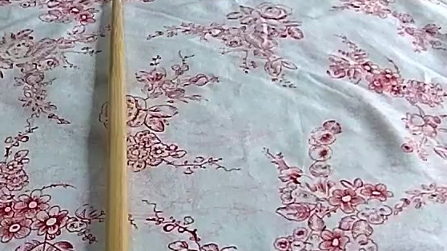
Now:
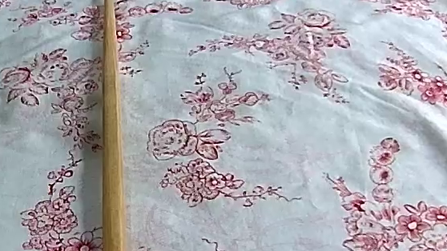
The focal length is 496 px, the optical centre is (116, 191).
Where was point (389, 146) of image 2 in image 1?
[331, 128]
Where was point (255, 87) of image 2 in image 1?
[206, 70]
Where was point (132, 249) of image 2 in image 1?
[78, 207]
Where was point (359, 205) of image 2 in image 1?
[295, 177]
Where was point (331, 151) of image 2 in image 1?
[273, 129]
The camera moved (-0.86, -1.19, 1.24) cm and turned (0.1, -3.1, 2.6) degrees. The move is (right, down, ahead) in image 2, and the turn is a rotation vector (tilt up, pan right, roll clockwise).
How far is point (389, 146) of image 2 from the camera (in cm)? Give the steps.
In image 1: (331, 128)
Lens distortion: too large to triangulate
Depth ~ 16.1 cm
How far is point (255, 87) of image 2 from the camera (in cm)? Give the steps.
In image 1: (206, 70)
Lens distortion: too large to triangulate
Depth ~ 19.0 cm
